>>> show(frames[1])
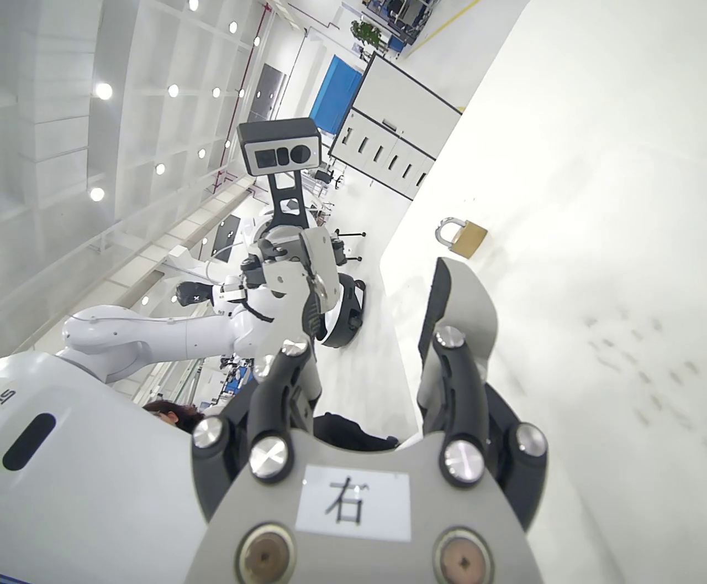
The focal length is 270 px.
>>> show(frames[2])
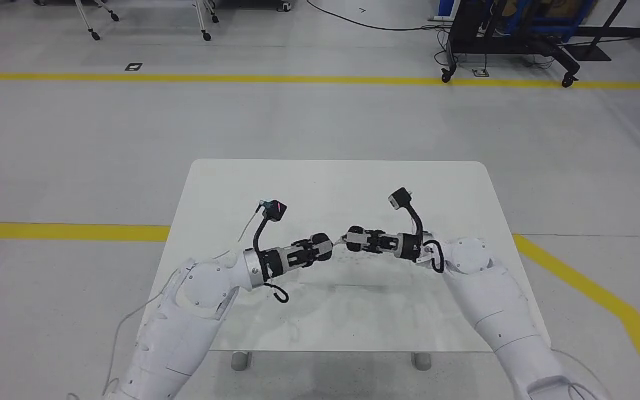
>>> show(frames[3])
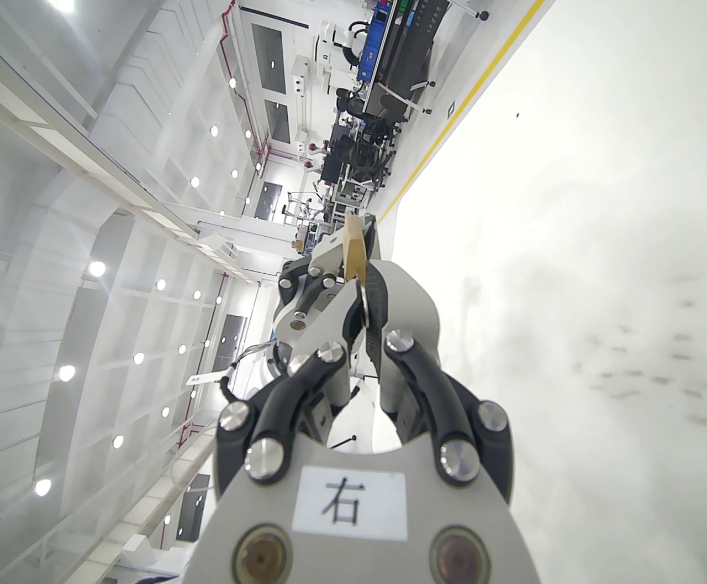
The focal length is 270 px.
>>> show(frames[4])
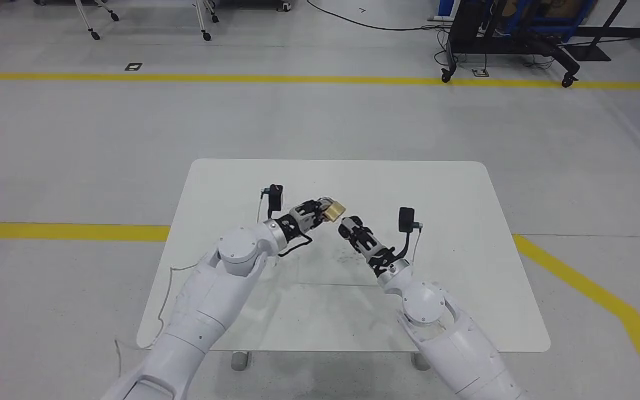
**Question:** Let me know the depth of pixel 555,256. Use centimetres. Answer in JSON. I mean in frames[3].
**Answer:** {"estimate_cm": 20}

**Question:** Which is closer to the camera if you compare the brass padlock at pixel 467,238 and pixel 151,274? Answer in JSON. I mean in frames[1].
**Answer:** {"estimate": "brass padlock at pixel 467,238"}

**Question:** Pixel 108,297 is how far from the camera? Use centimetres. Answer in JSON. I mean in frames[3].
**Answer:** {"estimate_cm": 329}

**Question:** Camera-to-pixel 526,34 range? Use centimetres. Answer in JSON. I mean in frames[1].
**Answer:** {"estimate_cm": 39}

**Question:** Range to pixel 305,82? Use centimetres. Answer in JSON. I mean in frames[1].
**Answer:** {"estimate_cm": 546}

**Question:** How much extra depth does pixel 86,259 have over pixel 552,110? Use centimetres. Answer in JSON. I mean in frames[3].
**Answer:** {"estimate_cm": 260}

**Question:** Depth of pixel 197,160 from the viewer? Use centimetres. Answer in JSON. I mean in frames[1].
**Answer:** {"estimate_cm": 504}

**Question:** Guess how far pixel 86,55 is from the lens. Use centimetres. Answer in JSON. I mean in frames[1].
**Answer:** {"estimate_cm": 238}

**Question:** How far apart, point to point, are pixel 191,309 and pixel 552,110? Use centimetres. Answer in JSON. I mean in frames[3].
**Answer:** {"estimate_cm": 636}

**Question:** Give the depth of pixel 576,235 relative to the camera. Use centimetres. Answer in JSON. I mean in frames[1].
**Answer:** {"estimate_cm": 22}

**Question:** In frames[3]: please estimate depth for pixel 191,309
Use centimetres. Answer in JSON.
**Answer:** {"estimate_cm": 541}

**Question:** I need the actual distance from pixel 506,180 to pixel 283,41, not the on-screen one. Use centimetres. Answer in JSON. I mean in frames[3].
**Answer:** {"estimate_cm": 631}

